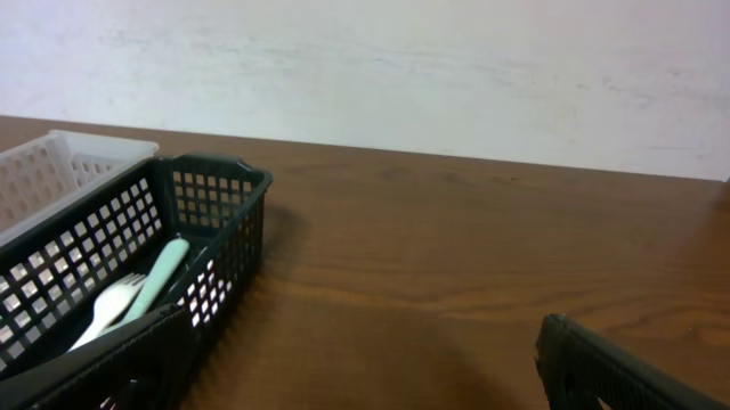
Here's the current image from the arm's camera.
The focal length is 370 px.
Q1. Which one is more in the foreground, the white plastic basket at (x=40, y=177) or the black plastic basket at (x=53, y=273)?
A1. The black plastic basket

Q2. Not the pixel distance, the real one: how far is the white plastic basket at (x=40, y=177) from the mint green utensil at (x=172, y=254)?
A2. 15.1 centimetres

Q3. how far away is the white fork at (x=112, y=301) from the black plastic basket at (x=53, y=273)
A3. 4.7 centimetres

